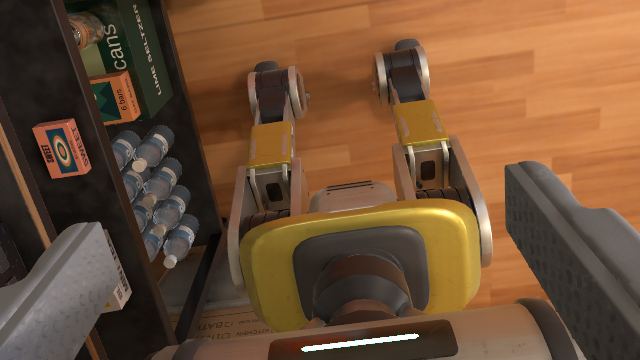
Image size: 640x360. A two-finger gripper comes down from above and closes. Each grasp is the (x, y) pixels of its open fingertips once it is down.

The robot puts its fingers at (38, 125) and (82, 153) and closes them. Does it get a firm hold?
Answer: No

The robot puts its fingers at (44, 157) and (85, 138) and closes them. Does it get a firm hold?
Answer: Yes

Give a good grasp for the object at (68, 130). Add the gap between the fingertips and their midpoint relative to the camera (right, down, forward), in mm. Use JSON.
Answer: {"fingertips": [[39, 154], [90, 146]], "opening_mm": 89, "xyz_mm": [-422, -48, 902]}

